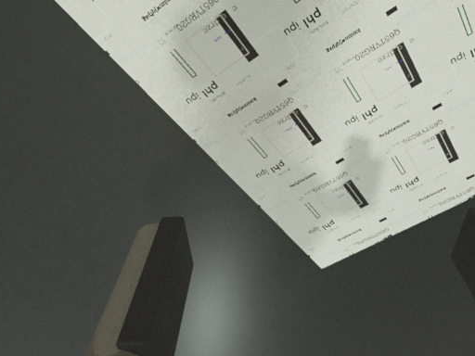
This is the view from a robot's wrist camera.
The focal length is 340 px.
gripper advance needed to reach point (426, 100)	12.7 cm
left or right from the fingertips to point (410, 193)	right
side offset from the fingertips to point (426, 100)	8.8 cm right
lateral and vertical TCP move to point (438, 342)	17.7 cm right, 32.5 cm down
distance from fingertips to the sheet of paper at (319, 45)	12.8 cm
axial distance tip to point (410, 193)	12.8 cm
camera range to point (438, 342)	39.8 cm
